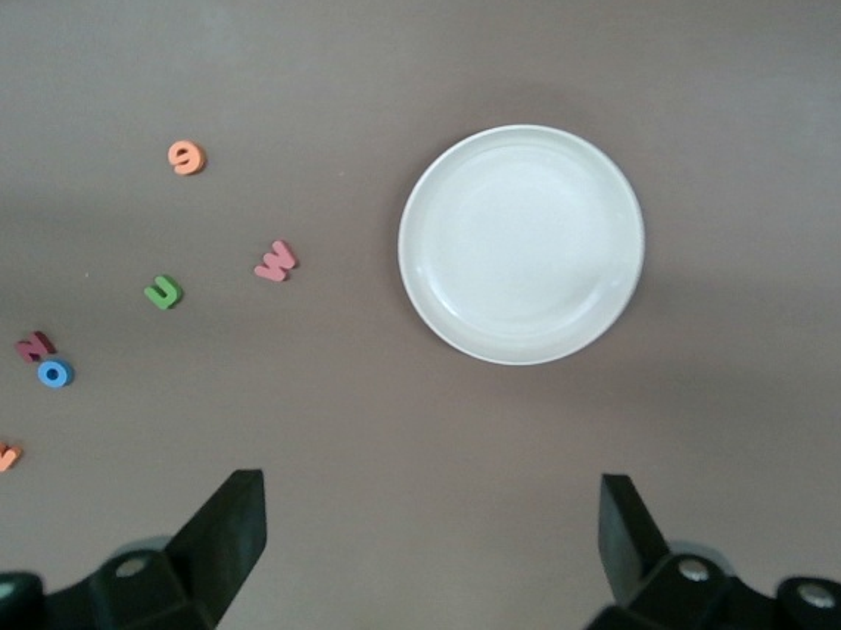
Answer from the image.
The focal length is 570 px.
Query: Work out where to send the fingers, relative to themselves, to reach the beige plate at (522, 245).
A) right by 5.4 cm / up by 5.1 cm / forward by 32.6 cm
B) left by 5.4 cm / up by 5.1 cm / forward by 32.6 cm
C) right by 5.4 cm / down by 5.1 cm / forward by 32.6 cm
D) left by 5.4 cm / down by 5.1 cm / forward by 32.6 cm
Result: A
